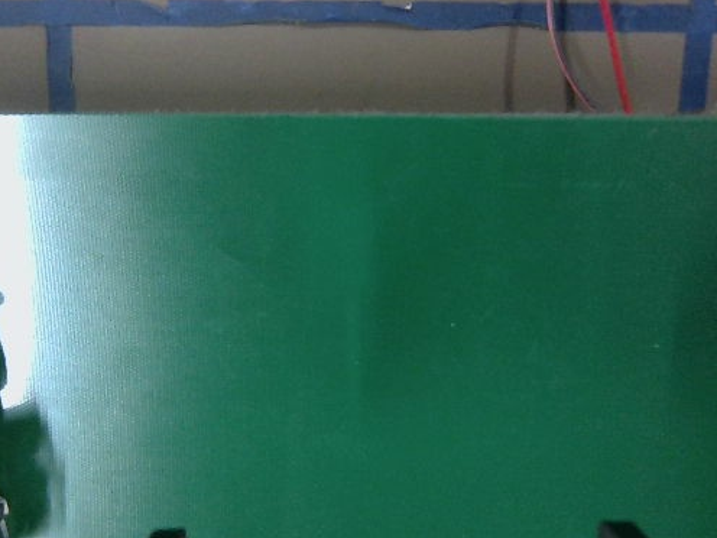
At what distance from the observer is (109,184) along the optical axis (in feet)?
0.636

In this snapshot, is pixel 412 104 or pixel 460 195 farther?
pixel 412 104

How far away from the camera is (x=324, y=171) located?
19.4cm

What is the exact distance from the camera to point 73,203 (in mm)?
195

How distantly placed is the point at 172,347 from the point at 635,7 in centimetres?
20.4

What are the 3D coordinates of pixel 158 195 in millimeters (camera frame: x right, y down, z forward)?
(-58, -21, 194)

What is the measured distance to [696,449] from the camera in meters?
0.204

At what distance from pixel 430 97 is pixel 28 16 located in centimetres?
15.3

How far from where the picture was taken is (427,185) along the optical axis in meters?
0.194

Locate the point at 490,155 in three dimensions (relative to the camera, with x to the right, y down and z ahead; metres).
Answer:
(0.037, -0.032, 0.193)

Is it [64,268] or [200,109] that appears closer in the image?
[64,268]

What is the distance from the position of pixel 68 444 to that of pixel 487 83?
19.2 cm

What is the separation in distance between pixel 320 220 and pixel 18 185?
0.089m

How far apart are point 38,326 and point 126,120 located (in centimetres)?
6.7

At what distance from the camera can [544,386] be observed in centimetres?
20.2

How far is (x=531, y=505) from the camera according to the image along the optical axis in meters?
0.206

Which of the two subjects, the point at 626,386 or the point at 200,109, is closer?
the point at 626,386

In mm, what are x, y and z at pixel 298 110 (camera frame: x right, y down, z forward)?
(-23, -60, 256)

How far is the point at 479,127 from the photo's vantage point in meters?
0.192

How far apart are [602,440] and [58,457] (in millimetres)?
167

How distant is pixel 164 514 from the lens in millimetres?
206
